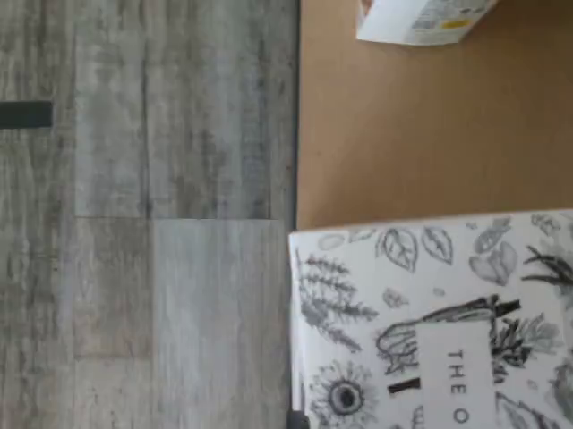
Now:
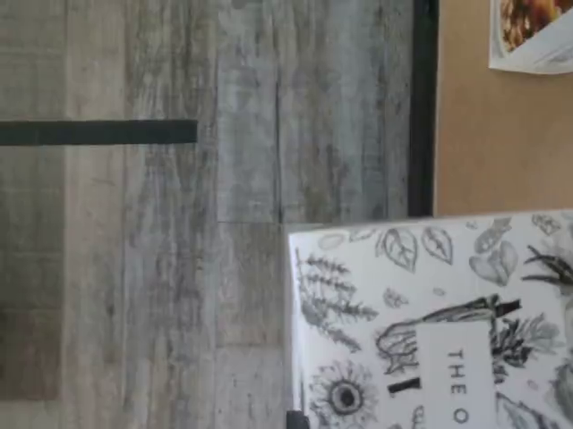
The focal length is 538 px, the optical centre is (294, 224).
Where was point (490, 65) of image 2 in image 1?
[357, 36]
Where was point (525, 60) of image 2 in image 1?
[387, 25]
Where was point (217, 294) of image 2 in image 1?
[75, 298]
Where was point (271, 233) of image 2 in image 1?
[138, 230]
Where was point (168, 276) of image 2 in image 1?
[20, 278]
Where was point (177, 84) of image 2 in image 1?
[30, 61]
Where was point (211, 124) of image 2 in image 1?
[68, 106]
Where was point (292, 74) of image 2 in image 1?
[161, 50]
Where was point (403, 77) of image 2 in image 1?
[286, 54]
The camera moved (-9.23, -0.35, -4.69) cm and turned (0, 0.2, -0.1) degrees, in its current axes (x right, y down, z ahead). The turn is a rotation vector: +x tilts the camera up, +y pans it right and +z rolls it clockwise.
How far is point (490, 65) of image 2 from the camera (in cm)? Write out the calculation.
Same point in image 1: (357, 36)
Lens distortion: small
With the camera's turn undone = (357, 36) rotated by (0, -0.2, 0.1) degrees = (355, 36)
Disparity in x = 355 - 490 = -135 px
Pixels from centre = 355 - 294 = 61 px
Depth = (focal length · move right - pixels from centre · move ahead) / disparity = (538 · (-9.23) - 61 · (-4.69)) / (-135) = (-4965.74 - (-286.09)) / (-135) = -4679.65 / (-135) = 34.7 cm
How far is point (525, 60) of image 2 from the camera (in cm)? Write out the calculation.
Same point in image 1: (387, 25)
Lens distortion: small
With the camera's turn undone = (387, 25) rotated by (0, -0.2, 0.1) degrees = (385, 25)
Disparity in x = 385 - 525 = -140 px
Pixels from centre = 385 - 294 = 91 px
Depth = (focal length · move right - pixels from centre · move ahead) / disparity = (538 · (-9.23) - 91 · (-4.69)) / (-140) = (-4965.74 - (-426.79)) / (-140) = -4538.95 / (-140) = 32.4 cm
